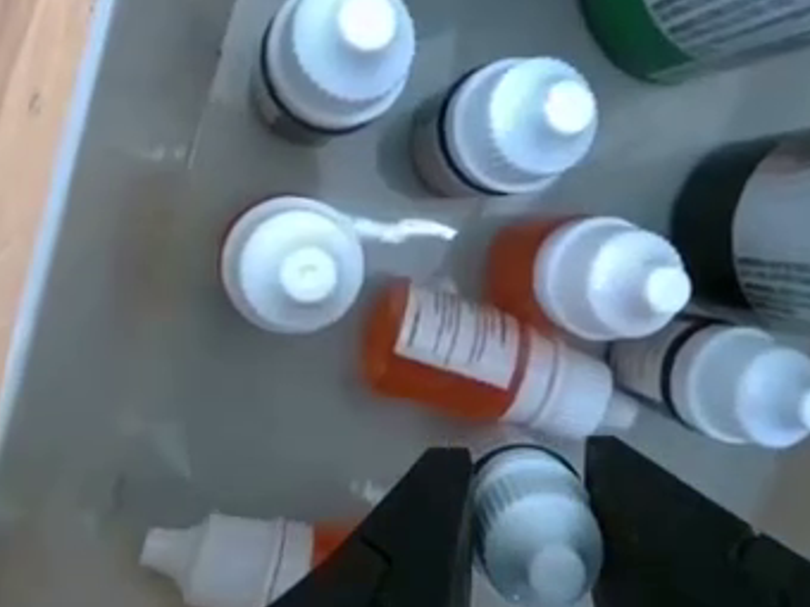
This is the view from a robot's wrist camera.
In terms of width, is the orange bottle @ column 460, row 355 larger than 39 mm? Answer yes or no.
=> No.
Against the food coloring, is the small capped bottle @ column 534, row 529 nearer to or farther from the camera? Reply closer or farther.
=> Closer.
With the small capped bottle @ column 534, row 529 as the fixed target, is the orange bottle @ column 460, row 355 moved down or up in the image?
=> Down.
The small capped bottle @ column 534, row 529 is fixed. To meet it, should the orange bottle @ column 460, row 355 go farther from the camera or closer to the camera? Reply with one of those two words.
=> Closer.
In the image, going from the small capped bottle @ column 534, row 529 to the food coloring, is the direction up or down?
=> Up.
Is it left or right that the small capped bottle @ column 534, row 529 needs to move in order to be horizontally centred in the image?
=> Left.
